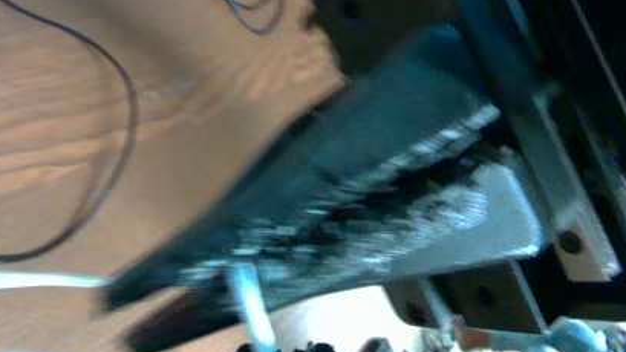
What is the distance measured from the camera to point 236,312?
0.292ft

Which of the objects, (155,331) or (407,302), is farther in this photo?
(407,302)

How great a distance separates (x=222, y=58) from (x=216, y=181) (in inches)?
6.66

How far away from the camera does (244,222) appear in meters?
0.09

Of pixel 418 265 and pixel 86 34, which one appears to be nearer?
pixel 418 265

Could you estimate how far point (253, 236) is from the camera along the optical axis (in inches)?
3.45

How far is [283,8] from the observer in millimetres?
784

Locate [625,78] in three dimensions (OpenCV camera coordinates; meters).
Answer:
(0.053, -0.016, 0.088)

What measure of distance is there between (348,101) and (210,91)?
1.768 feet

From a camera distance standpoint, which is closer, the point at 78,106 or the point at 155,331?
the point at 155,331

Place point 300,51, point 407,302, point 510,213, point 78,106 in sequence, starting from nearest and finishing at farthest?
1. point 510,213
2. point 407,302
3. point 78,106
4. point 300,51

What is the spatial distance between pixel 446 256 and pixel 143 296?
0.180ft

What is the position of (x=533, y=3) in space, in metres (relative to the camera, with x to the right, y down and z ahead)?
(0.043, -0.034, 0.101)

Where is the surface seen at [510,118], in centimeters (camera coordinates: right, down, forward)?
(3.5, -1.0, 9.2)

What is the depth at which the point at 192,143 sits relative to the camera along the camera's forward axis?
1.831ft

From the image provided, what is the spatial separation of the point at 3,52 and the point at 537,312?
1.511 feet

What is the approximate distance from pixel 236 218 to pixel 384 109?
0.105 ft

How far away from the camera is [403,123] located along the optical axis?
0.09m

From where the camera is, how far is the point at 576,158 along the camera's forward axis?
10.7 centimetres

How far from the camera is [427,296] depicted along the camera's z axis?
5.31 inches

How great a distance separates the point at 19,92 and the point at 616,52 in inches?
17.91

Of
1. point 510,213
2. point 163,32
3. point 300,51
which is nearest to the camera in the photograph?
point 510,213

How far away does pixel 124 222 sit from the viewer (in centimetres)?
46.4
